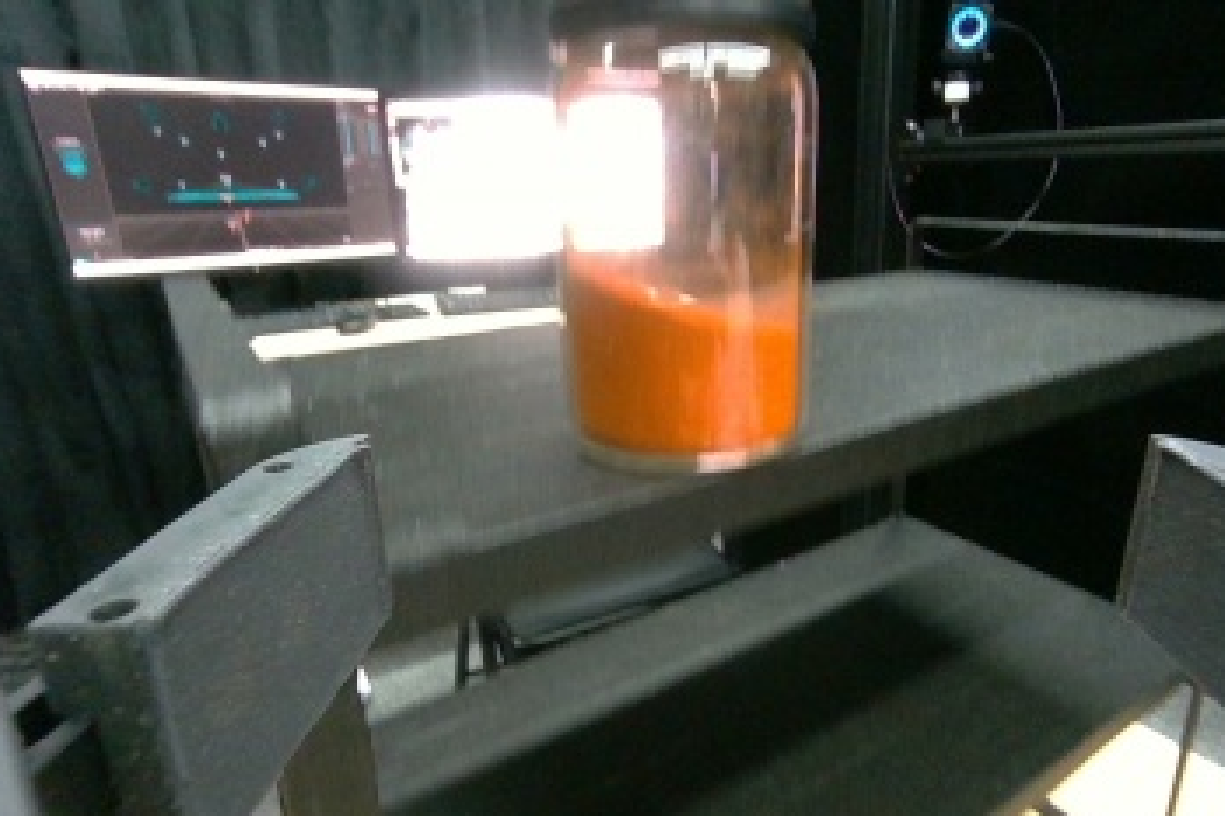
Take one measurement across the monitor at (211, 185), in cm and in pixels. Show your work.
Actual size: about 39.5 cm
Opposite edges: (204, 83), (217, 268)
Size in the image = sqrt((217 - 204)^2 + (268 - 83)^2) = 185 px
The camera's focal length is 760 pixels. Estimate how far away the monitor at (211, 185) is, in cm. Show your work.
Depth = focal length * actual size / size in the image = 760 * 39.5 / 185 = 162.3 cm
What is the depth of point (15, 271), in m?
1.70
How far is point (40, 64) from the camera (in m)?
1.65
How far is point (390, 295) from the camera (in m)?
2.09
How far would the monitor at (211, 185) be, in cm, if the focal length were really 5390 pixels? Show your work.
Depth = focal length * actual size / size in the image = 5390 * 39.5 / 185 = 1150.8 cm
